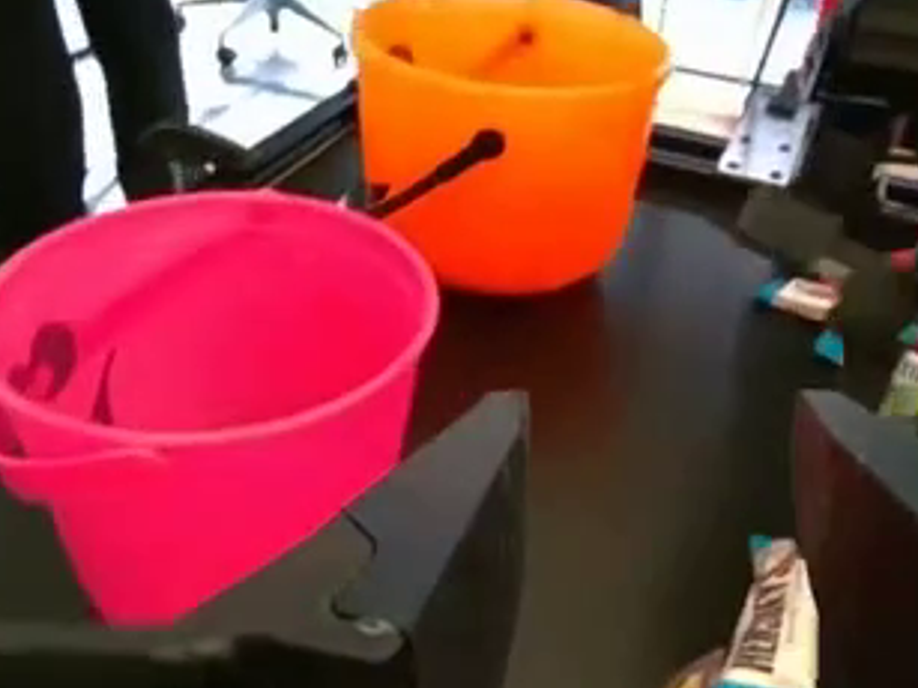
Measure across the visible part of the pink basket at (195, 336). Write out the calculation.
Physical size ~ 14.9 cm
Opposite edges: (28, 500), (380, 226)
Size in the image = sqrt((380 - 28)**2 + (500 - 226)**2) = 446 px
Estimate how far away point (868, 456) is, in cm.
8.6
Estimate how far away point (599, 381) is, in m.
0.49
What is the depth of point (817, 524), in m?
0.10
